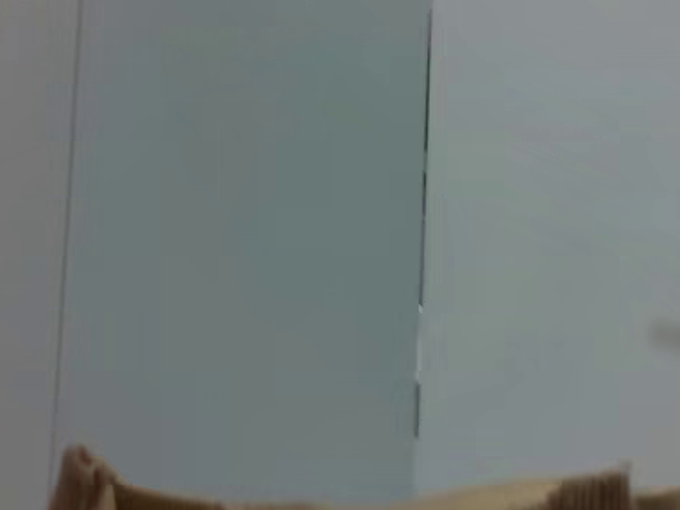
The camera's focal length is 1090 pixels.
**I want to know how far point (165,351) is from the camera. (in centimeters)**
Somewhere near 69.3 cm.

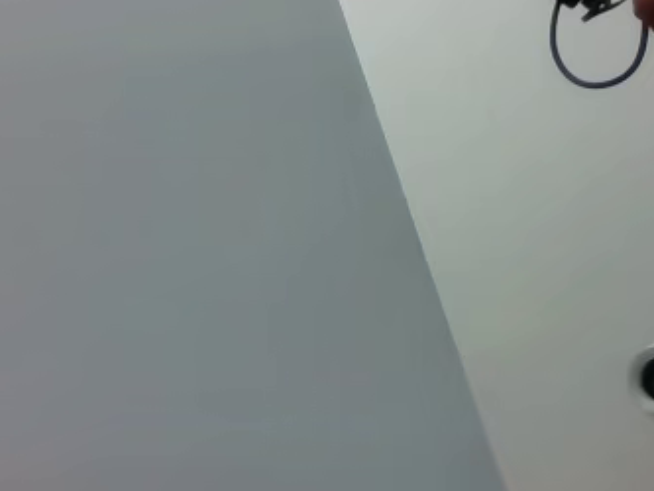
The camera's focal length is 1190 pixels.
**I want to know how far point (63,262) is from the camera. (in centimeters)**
Somewhere near 86.7 cm.

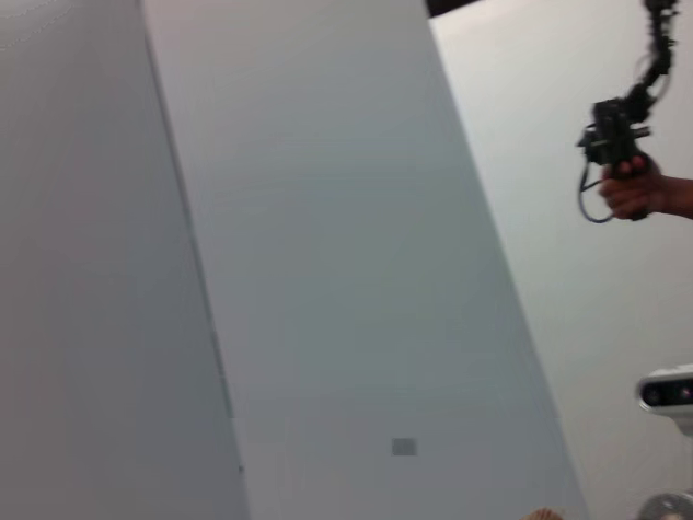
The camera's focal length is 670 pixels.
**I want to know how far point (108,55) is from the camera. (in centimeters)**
Somewhere near 87.1 cm.

